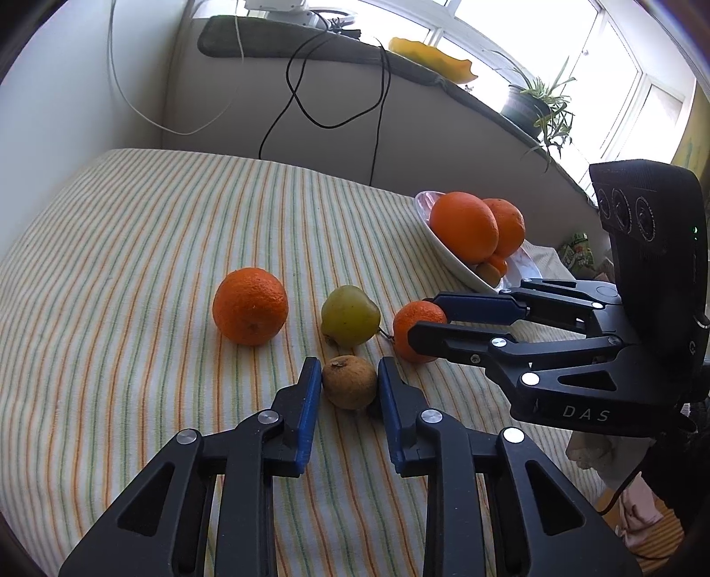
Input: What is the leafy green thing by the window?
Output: A potted plant
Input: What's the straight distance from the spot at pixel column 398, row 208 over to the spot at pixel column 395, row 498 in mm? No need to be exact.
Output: ~284 mm
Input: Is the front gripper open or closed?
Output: Closed around a small brown fruit
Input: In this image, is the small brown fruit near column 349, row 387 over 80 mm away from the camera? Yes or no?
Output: yes
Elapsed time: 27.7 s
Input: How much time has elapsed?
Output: 27.7 seconds have elapsed.
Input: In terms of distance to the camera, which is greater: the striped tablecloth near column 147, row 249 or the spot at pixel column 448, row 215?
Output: the spot at pixel column 448, row 215
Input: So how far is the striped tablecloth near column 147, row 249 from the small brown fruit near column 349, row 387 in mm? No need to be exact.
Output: ~158 mm
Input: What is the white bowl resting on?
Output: The white bowl is on the striped cloth.
